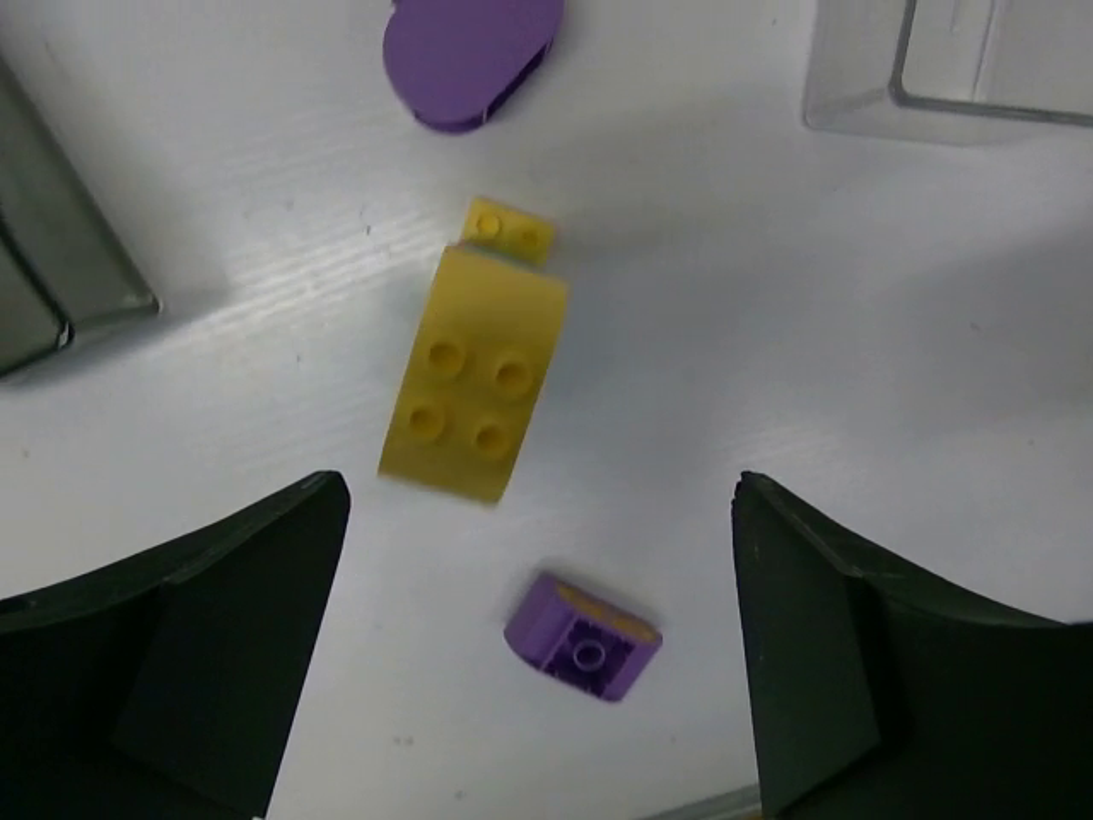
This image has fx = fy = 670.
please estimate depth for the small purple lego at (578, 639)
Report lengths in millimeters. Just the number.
275
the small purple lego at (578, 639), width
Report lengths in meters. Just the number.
0.036
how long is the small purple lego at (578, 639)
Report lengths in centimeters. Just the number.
5.8
